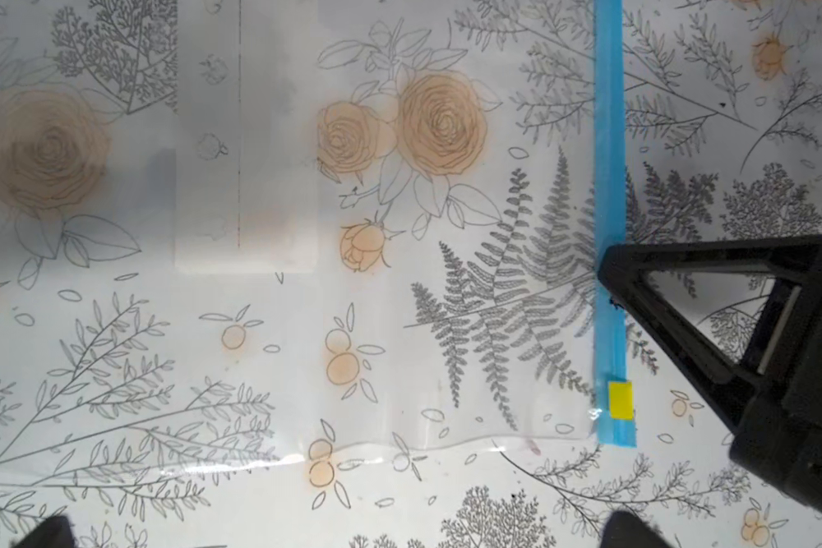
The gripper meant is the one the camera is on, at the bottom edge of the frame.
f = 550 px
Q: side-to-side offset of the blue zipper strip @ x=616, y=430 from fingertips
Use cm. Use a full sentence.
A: The side offset from the fingertips to the blue zipper strip @ x=616, y=430 works out to 12.1 cm right.
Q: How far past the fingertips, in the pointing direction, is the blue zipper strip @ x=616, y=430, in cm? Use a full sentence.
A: Ignoring sideways offset, the blue zipper strip @ x=616, y=430 is ahead of the fingertips along the tool axis by 11.0 cm.
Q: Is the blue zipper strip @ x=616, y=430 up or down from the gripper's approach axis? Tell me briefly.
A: Move down.
